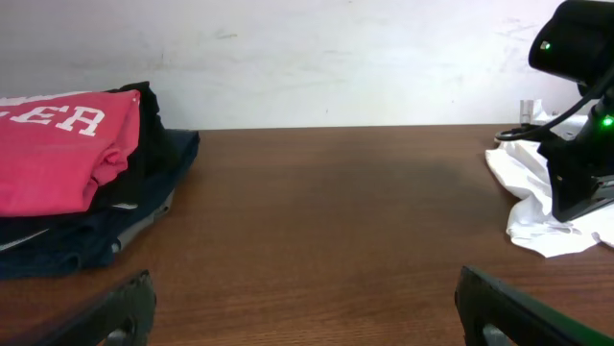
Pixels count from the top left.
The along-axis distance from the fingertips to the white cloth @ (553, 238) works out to 0.224 m.
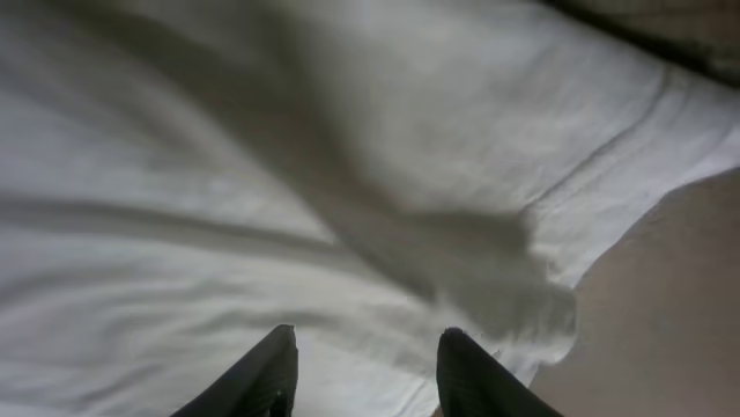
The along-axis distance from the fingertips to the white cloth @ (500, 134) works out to 0.033 m.
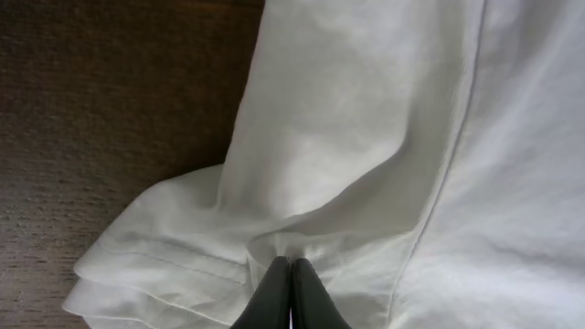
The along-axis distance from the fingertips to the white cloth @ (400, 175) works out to 0.020 m.
